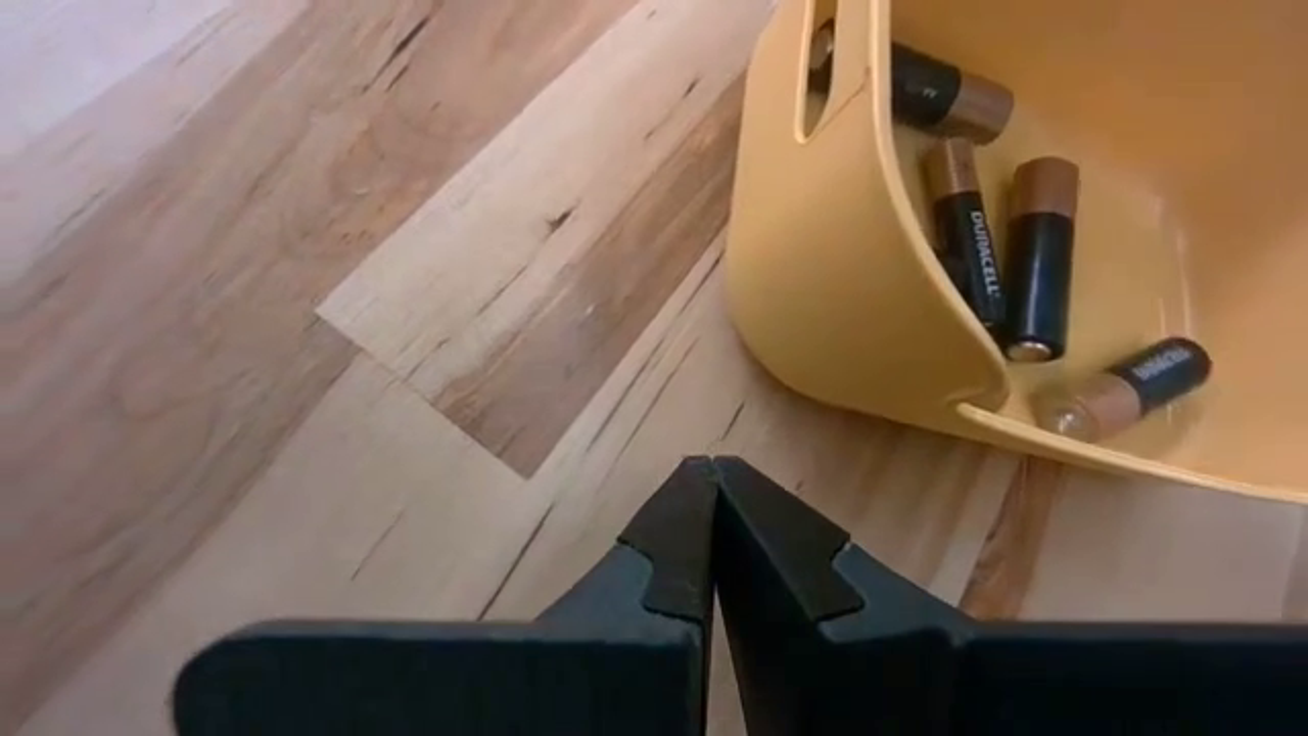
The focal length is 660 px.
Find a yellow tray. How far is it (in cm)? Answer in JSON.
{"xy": [1159, 82], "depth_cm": 15.0}
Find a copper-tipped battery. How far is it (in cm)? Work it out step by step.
Position in the image: (1047, 180)
Opposite edges: (1006, 257), (1071, 262)
Apparent size = √((1071 − 1006)² + (262 − 257)²) = 65 px
Actual size ≈ 1.4 cm
Distance = focal length × actual size ÷ apparent size = 660 × 1.4 ÷ 65 = 14.2 cm
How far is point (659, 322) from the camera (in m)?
0.127
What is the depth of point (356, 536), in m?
0.102
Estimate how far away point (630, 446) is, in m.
0.120
